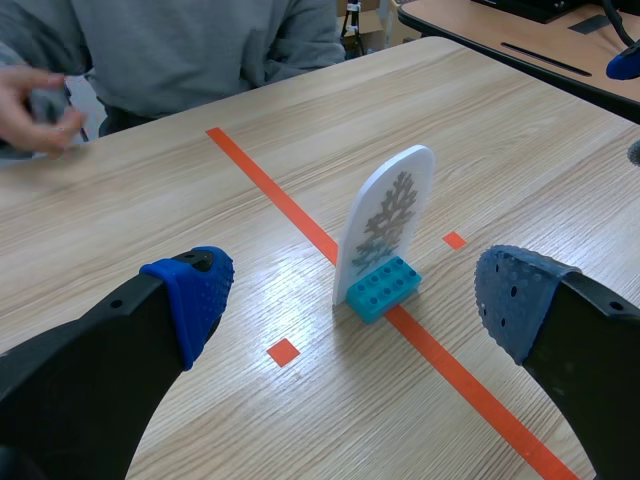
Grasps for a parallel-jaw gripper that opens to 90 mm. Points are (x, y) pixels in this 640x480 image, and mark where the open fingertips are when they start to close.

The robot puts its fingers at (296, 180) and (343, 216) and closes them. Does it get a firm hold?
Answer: No

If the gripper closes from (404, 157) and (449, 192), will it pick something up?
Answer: Yes

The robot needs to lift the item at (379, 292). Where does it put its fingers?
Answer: [[371, 171], [430, 203]]

